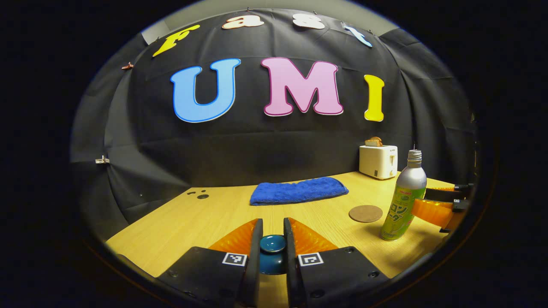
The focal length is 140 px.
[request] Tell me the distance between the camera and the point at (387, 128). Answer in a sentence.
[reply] It's roughly 60.2 cm from the lens.
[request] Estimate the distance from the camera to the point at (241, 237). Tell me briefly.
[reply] About 8.9 cm from the camera.
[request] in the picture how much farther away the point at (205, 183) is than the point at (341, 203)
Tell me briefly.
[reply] 20.6 cm behind.
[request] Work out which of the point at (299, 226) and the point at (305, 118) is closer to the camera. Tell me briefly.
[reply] Closer: the point at (299, 226)
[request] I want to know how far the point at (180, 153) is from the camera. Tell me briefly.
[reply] Maybe 51.6 cm.
